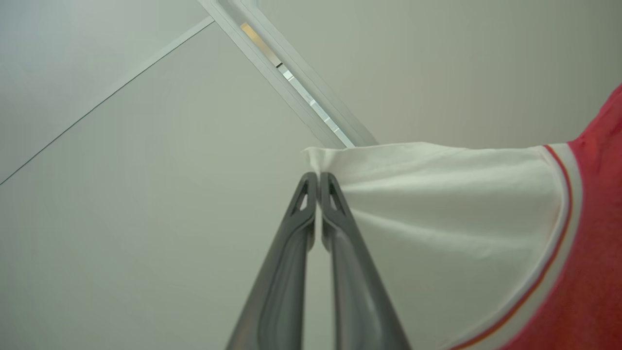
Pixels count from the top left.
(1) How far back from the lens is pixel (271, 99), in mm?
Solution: 463
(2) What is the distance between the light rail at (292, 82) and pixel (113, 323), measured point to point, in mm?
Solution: 564
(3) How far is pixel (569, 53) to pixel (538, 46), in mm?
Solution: 64
